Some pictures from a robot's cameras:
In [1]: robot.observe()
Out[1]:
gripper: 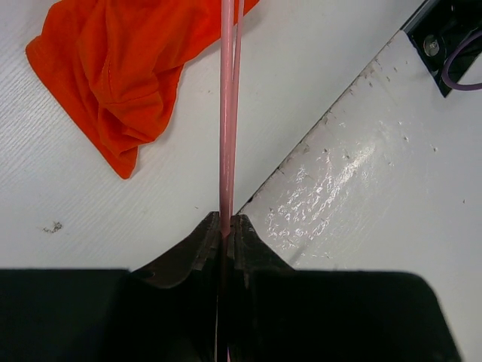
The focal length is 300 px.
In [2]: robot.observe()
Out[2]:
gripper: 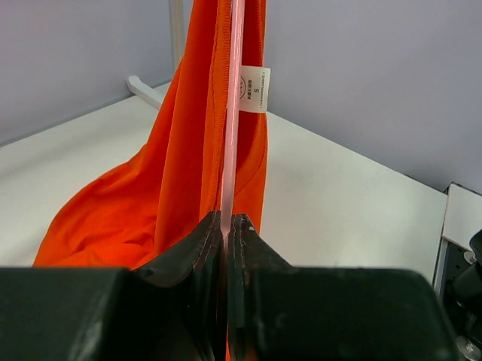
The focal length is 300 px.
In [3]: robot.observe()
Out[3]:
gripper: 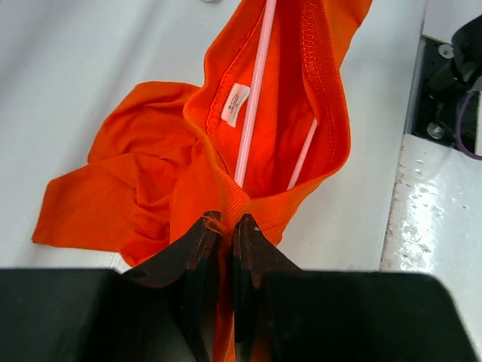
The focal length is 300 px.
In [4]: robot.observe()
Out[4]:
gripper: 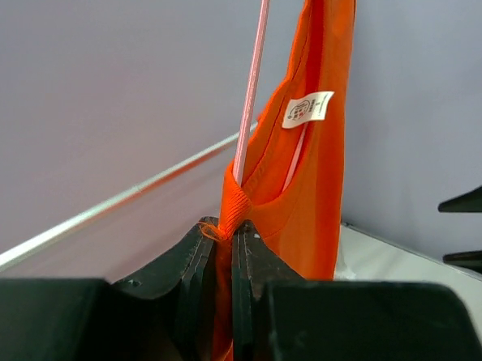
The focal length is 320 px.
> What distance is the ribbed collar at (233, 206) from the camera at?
Looks like 13.0 cm.
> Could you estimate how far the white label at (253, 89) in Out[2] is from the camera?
Roughly 16.8 cm from the viewpoint.
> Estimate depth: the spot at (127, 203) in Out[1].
Around 31.7 cm.
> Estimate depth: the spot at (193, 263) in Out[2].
Somewhere near 8.1 cm.
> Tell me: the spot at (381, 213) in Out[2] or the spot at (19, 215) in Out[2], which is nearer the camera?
Closer: the spot at (19, 215) in Out[2]
